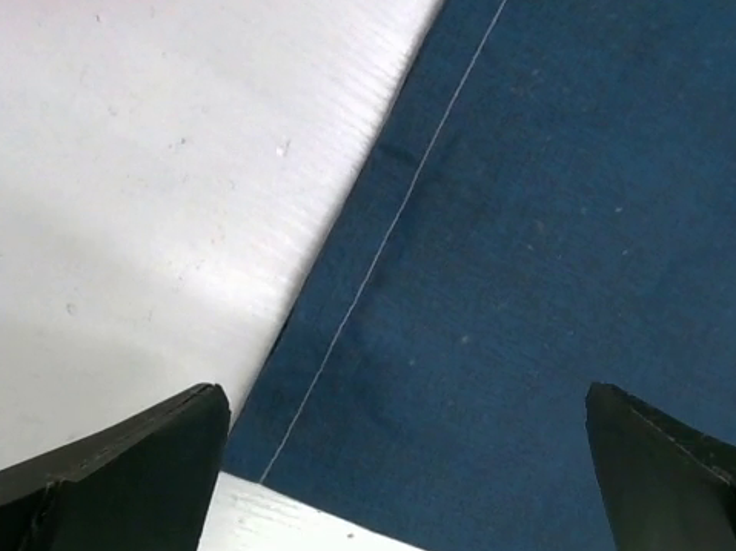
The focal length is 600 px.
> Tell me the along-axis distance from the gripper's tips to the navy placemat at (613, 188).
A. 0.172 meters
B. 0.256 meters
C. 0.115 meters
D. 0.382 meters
C
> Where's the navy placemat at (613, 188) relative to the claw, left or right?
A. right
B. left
A
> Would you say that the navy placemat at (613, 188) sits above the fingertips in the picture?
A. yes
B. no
A
